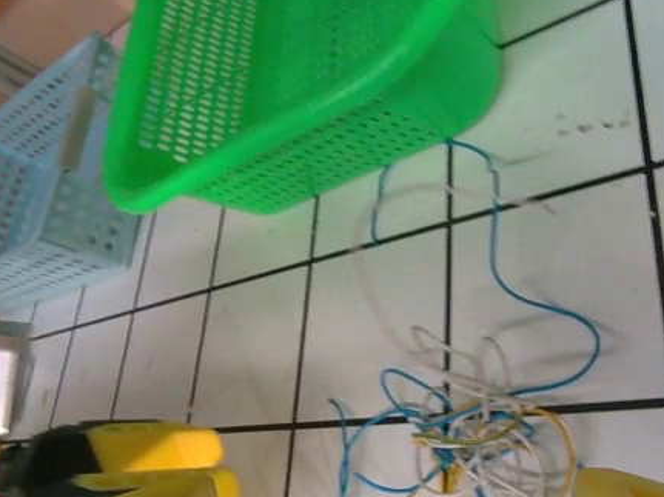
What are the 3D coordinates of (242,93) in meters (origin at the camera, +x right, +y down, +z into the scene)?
(-0.067, -0.117, 0.472)

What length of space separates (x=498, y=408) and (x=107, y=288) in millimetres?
401

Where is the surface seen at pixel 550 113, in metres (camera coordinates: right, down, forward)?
(0.108, -0.067, 0.296)

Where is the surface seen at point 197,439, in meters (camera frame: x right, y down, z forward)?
(-0.067, 0.096, 0.307)

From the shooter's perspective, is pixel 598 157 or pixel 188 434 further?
pixel 188 434

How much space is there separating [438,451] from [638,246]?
4.85 inches

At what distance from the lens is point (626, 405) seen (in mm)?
222

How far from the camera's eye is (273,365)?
14.45 inches

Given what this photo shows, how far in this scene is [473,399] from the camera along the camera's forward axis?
0.876 feet

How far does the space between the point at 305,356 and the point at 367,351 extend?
0.150 feet

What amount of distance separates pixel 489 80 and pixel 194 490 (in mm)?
272

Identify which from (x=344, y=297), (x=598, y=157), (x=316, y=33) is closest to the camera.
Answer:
(x=598, y=157)

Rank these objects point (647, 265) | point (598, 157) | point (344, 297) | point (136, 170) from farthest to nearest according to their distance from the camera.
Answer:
point (136, 170) → point (344, 297) → point (598, 157) → point (647, 265)

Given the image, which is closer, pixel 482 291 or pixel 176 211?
pixel 482 291

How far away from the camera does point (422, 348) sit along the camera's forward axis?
297 mm

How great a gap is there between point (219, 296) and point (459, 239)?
19.3 cm

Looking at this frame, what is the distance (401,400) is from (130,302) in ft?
0.982

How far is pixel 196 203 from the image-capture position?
0.498 m

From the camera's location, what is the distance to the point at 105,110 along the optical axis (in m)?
0.538

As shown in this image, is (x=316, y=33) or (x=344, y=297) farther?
(x=316, y=33)

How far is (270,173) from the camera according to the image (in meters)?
0.342

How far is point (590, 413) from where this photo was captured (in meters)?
0.230

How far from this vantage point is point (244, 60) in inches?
19.09
